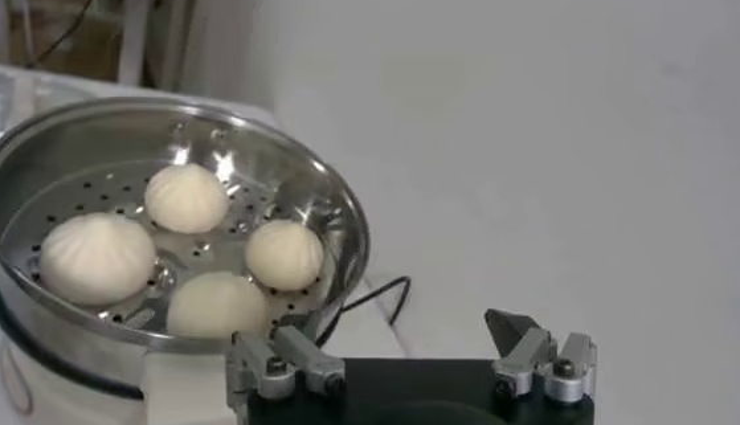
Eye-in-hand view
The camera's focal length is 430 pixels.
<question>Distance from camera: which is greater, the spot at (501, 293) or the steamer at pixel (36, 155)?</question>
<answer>the spot at (501, 293)</answer>
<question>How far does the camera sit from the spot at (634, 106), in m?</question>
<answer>approx. 0.370 m</answer>
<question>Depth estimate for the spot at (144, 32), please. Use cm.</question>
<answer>approx. 161.1 cm</answer>
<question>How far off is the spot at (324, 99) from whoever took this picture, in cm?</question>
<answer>approx. 82.5 cm</answer>
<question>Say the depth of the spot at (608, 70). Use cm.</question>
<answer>approx. 38.9 cm</answer>
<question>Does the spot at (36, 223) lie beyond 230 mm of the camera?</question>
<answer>yes</answer>
